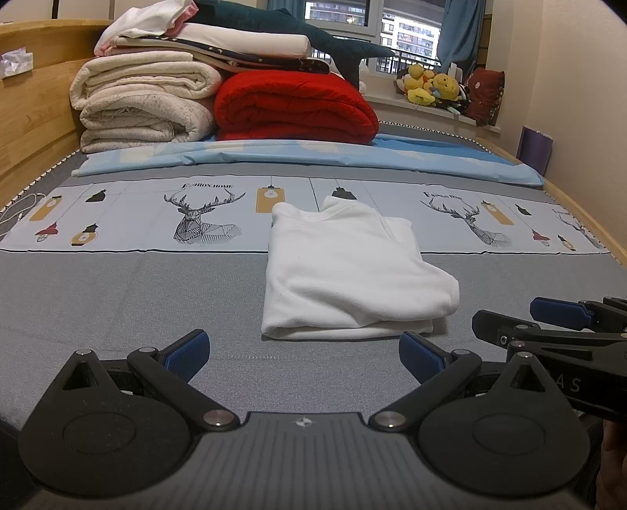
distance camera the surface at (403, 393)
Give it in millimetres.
Looks like 283 millimetres.
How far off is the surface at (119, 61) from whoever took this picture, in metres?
The surface at (119, 61) sits about 0.693 metres away.
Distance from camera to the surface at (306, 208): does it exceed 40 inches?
No.
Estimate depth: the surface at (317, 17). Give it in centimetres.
Its depth is about 168.1 centimetres.
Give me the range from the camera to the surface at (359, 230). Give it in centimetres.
45.4 centimetres, roughly.
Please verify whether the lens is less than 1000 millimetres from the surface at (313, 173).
Yes.
